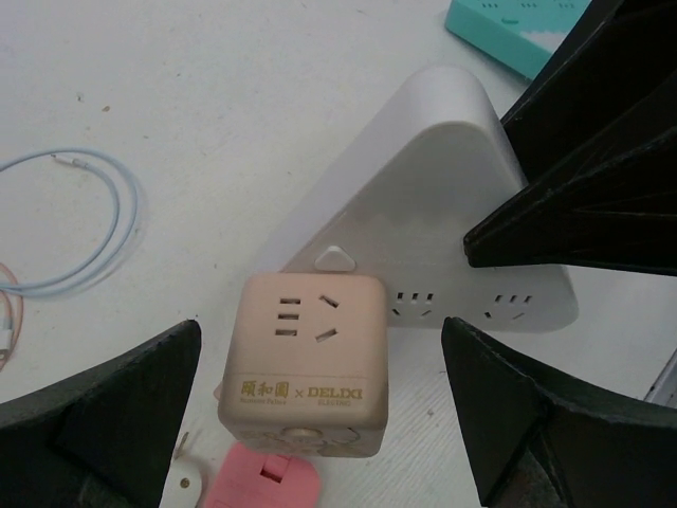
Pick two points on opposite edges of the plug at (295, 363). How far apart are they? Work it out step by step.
True span ~ 5.4 cm
Edge pixels: (226, 361), (387, 367)
Span in pixels = sqrt((387 - 226)**2 + (367 - 361)**2) = 161 px
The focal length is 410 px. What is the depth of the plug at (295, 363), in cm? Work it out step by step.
Distance = focal length * true span / span in pixels = 410 * 5.4 / 161 = 13.8 cm
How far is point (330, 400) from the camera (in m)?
0.129
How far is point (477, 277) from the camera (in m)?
0.160
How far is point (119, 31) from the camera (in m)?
0.393
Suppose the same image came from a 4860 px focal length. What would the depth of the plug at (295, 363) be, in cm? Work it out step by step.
Distance = focal length * true span / span in pixels = 4860 * 5.4 / 161 = 163.0 cm
